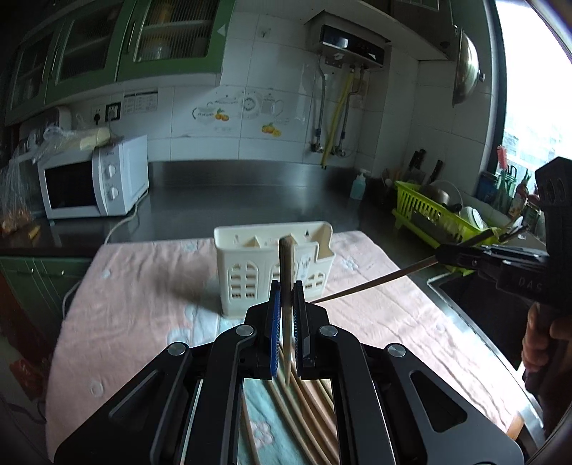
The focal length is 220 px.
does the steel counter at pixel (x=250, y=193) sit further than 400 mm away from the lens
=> yes
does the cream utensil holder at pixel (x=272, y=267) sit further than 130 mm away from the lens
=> yes
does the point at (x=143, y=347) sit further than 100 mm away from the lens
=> yes
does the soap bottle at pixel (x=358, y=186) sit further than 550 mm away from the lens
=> yes
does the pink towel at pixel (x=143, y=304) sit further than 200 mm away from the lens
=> yes
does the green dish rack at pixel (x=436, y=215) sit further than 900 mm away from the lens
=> no
